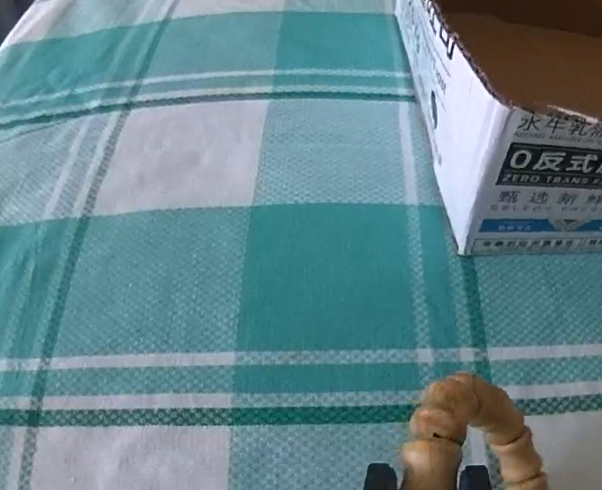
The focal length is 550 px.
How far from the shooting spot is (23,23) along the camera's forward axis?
14.78 inches

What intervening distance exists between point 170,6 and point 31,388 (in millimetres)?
280

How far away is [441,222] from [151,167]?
13.9cm

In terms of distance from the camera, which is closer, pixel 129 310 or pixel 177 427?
pixel 177 427

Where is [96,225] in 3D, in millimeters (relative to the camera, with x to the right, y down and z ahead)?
(-94, -11, 238)

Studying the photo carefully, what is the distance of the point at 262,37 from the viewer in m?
0.325

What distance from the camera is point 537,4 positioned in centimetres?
31.7

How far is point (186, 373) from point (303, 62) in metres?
0.193

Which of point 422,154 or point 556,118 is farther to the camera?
point 422,154

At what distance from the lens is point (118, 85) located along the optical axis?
30.3 cm

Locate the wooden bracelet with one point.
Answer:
(517, 457)

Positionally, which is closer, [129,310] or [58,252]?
[129,310]

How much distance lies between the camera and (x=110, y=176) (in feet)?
0.842

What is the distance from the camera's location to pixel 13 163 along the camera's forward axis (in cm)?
27.1

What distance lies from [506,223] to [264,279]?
0.097m

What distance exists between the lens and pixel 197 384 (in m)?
0.190

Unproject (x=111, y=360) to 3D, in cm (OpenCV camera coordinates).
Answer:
(-7.4, 4.0, 19.7)

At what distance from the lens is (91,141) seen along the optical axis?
27.4 centimetres
